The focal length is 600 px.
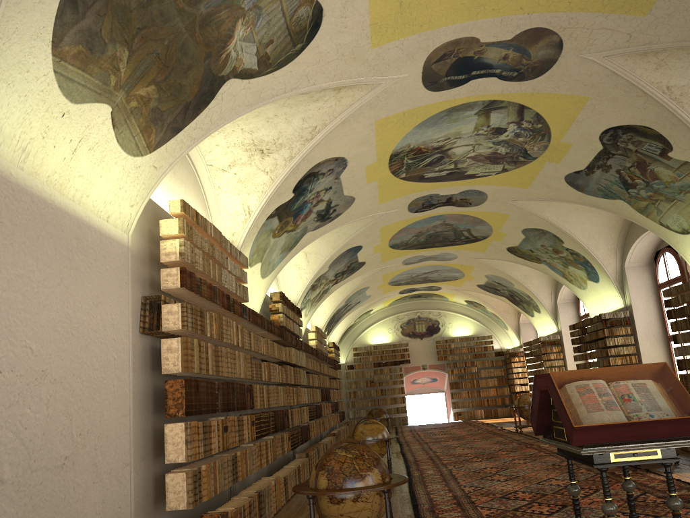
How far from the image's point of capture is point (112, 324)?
701cm

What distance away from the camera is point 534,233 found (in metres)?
20.4

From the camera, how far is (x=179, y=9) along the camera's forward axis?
6417 millimetres

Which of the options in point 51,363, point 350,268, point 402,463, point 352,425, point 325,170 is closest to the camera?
point 51,363

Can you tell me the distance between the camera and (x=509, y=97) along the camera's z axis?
39.3ft

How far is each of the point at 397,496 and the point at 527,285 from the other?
689 inches

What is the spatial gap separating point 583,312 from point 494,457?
12.8 m

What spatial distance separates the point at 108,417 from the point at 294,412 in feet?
31.8

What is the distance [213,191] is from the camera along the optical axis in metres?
11.9

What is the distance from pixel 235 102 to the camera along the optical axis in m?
8.57

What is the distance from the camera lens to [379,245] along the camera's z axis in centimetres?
2162

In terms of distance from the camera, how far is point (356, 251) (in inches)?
828

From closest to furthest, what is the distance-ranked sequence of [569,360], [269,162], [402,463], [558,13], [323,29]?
[323,29]
[558,13]
[269,162]
[402,463]
[569,360]

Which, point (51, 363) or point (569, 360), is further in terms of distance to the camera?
point (569, 360)

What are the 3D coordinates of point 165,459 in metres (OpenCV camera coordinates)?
(-2.29, 2.40, 7.61)

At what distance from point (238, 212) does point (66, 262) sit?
243 inches

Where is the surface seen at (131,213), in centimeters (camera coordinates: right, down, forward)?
(-275, -74, 770)

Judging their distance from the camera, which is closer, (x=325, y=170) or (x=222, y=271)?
(x=222, y=271)

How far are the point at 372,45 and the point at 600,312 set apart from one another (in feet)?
52.3

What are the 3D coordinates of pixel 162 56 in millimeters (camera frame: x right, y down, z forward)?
(-2054, -2409, 6734)

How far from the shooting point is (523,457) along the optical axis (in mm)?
15172

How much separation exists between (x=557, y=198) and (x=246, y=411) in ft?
34.1

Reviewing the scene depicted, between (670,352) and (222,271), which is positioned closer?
(222,271)
